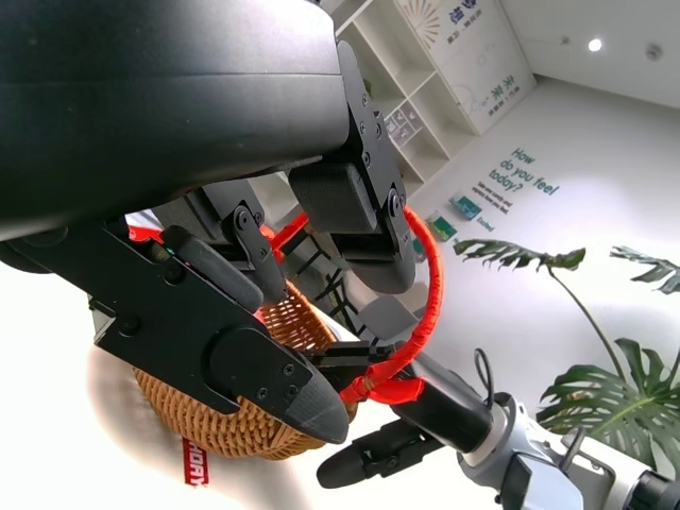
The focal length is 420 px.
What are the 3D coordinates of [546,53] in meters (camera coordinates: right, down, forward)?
(1.662, -1.671, 3.454)

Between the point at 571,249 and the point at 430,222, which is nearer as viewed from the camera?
the point at 571,249

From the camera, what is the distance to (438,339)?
10.254 feet

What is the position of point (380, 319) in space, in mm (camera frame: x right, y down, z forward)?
(240, 438, 2886)

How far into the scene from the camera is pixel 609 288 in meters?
2.582

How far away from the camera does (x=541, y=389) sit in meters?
2.518

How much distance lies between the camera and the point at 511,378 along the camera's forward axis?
2.653 metres

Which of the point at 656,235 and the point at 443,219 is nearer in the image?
the point at 656,235

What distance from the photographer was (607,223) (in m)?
2.784

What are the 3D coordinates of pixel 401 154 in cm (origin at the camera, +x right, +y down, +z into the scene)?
(55.0, -100.3, 419.1)

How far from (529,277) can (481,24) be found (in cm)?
217.8

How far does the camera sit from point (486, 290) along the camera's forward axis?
3.067 metres

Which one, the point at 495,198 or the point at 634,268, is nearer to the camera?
the point at 634,268

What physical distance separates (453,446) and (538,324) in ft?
8.822

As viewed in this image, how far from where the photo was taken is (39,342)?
0.853ft

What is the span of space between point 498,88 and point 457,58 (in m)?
0.516

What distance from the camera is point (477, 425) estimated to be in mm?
301

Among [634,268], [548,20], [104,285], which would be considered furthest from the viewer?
[548,20]

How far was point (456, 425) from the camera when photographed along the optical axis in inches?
11.73

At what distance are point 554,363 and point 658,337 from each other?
1.835 ft

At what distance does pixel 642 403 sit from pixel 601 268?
1483mm

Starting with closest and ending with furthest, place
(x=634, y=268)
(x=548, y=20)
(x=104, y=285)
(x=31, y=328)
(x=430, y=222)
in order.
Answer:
(x=104, y=285) → (x=31, y=328) → (x=634, y=268) → (x=548, y=20) → (x=430, y=222)

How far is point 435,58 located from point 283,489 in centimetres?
381.1
